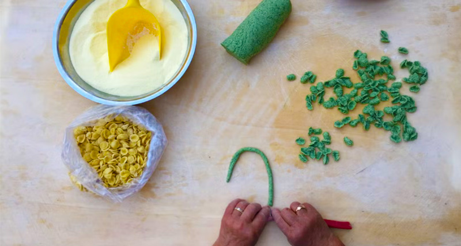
depth of the plastic bag of pasta @ (113, 150) - 88 centimeters.
spatial distance the plastic bag of pasta @ (113, 150) to the clear plastic bag @ (90, 172) - 6 centimeters.
lens-to-pixel (270, 93) distance - 93 centimeters.
the clear plastic bag @ (90, 172) observed depth - 88 centimeters.
est. distance pixel (290, 197) to pixel (270, 93) - 20 centimeters.
pixel (60, 199) camera distance - 93 centimeters.
